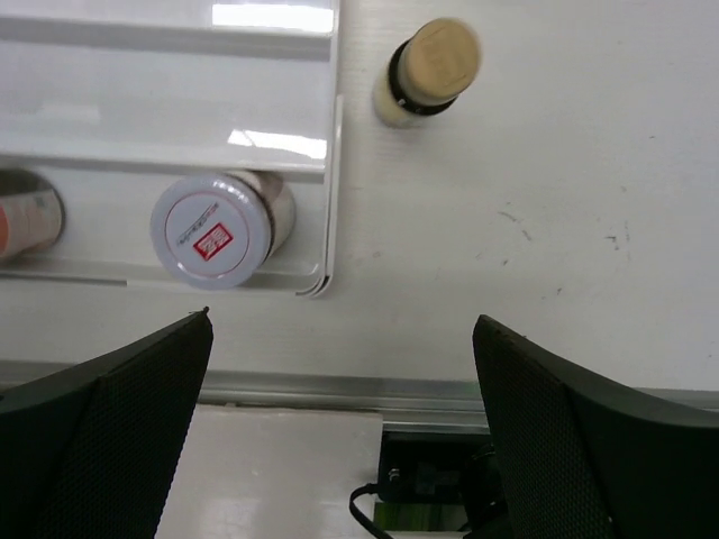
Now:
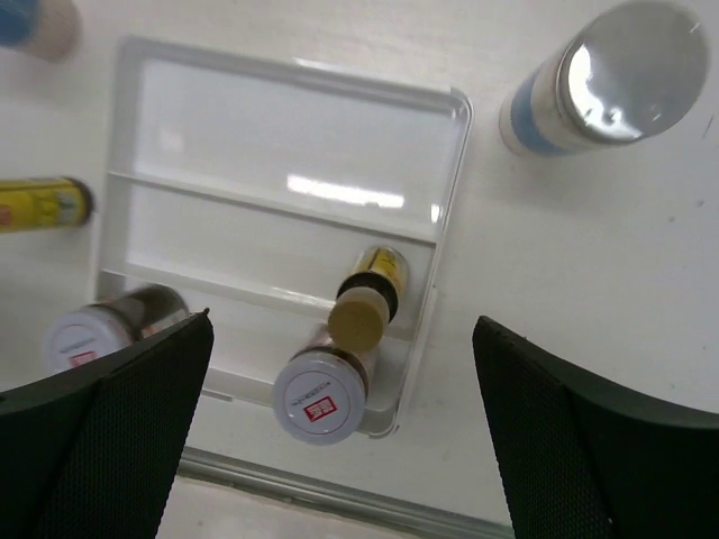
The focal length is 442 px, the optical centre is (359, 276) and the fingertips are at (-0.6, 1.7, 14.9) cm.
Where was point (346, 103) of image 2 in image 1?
out of view
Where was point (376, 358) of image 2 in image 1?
[292, 207]
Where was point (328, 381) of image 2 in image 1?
[215, 202]
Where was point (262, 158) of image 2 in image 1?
out of view
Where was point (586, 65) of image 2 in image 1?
out of view
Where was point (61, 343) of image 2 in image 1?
out of view
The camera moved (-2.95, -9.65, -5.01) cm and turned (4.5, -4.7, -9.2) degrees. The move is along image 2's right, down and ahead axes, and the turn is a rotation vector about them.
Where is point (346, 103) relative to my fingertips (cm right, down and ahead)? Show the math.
Match in image 1: out of view, so can't triangulate
Depth ≈ 34.0 cm
Right of the camera = (x − centre x) × depth ÷ focal length = (346 − 359) × 34.0 ÷ 442 = -1.0 cm
Down from the camera = (y − centre y) × depth ÷ focal length = (103 − 276) × 34.0 ÷ 442 = -13.3 cm
Offset = (right, down, depth) − fingertips = (-1.0, -13.3, 34.0) − (-0.6, 1.7, 14.9) = (-0.4, -15.0, 19.1) cm
If I closed now, would that point be between the fingertips? no
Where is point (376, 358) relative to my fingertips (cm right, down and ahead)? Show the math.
Match in image 1: (292, 207)
Lens distortion: small
With the camera's turn undone = (292, 207) rotated by (-4.5, 4.7, 9.2) degrees = (338, 236)
Disparity in y = 236 − 358 = -122 px
Pixels from centre = 236 − 276 = -40 px
Depth = (focal length × move down − pixels from centre × move ahead) ÷ disparity = (442 × (-9.65) − (-40) × (-5.01)) ÷ (-122) = (-4265.3 − 200.4) ÷ (-122) = -4465.7 ÷ (-122) = 36.6 cm
Right of the camera = (x − centre x) × depth ÷ focal length = (376 − 359) × 36.6 ÷ 442 = 1.4 cm
Down from the camera = (y − centre y) × depth ÷ focal length = (358 − 276) × 36.6 ÷ 442 = 6.8 cm
Offset = (right, down, depth) − fingertips = (1.4, 6.8, 36.6) − (-0.6, 1.7, 14.9) = (2.0, 5.1, 21.7) cm
If I closed now, would that point be between the fingertips? no
